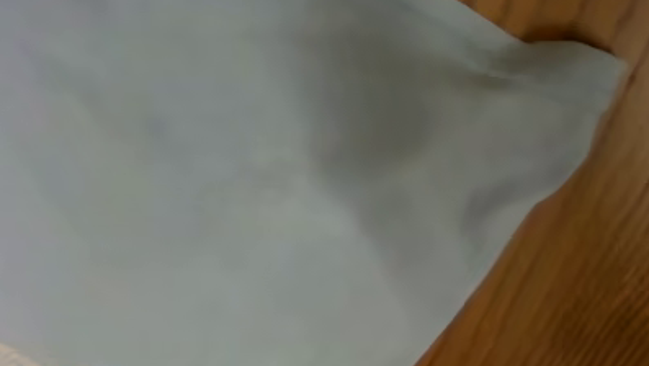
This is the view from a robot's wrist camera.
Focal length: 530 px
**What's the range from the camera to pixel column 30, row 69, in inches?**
7.7 in or so.

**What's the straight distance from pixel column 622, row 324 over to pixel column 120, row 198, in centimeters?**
They're about 19.5 cm apart.

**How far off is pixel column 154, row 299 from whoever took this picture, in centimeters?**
Estimated at 23.2 cm.

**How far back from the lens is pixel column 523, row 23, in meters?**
The camera is 0.149 m from pixel column 523, row 23.

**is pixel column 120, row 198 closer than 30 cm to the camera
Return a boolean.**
True

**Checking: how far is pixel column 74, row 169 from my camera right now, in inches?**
The camera is 8.3 in from pixel column 74, row 169.

